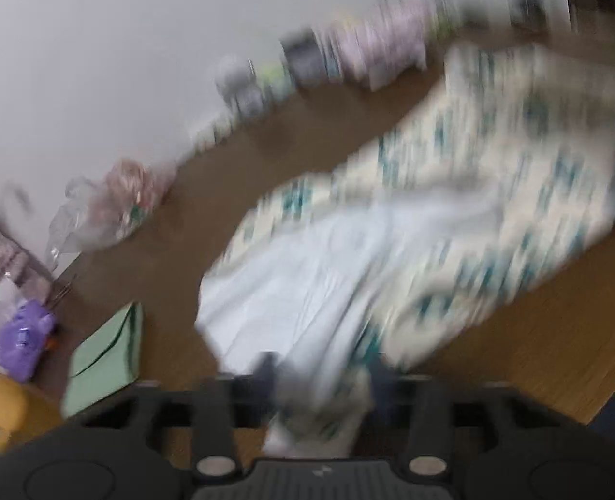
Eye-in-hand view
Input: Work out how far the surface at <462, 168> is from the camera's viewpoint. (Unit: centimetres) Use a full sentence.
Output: Measured from the camera, the surface at <462, 168> is 30.6 cm away.
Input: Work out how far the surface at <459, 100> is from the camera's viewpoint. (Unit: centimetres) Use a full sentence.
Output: Measured from the camera, the surface at <459, 100> is 37.3 cm away.
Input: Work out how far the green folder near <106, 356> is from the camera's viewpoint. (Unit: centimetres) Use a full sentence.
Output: Measured from the camera, the green folder near <106, 356> is 39.4 cm away.
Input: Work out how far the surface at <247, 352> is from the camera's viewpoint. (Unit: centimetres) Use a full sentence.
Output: Measured from the camera, the surface at <247, 352> is 29.4 cm away.
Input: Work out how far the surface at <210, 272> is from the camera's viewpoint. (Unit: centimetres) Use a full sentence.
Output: Measured from the camera, the surface at <210, 272> is 39.3 cm away.
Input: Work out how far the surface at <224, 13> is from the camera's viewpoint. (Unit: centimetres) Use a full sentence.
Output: Measured from the camera, the surface at <224, 13> is 64.2 cm away.
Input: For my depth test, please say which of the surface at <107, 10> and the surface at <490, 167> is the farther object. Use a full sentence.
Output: Ranking the surface at <107, 10> and the surface at <490, 167> by depth, the farther comes out as the surface at <107, 10>.
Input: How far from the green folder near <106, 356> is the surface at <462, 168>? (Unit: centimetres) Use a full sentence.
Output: Going straight from the surface at <462, 168> to the green folder near <106, 356> covers 46.4 cm.
